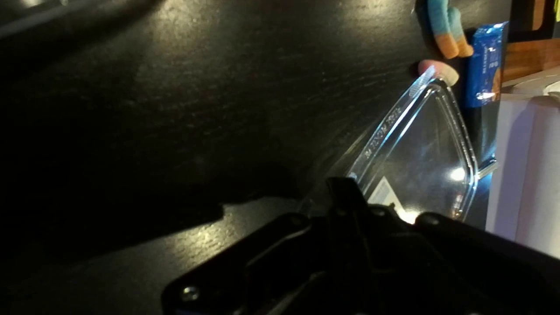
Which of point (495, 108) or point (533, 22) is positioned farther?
point (533, 22)

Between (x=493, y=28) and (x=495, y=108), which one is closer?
(x=493, y=28)

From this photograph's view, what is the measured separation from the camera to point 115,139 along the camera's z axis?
11.3 cm

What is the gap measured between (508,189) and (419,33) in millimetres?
1695

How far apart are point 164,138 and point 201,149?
1.6cm

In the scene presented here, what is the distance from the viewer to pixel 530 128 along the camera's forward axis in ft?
4.738

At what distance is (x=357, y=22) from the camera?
18.0 cm

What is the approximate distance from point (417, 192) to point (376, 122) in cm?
8.6

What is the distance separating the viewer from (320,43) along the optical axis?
16.6 centimetres

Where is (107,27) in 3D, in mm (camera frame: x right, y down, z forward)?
(-57, -43, 105)

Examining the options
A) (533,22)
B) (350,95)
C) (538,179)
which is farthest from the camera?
(533,22)

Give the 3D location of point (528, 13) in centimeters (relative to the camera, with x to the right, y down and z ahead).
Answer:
(133.8, -79.1, 174.8)

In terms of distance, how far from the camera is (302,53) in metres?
0.159

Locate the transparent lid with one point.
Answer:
[426, 144]

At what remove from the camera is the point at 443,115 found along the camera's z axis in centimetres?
26.5

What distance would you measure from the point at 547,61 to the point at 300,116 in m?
3.416

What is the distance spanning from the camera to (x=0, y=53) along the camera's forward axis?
91 mm

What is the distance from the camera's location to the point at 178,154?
12.8cm
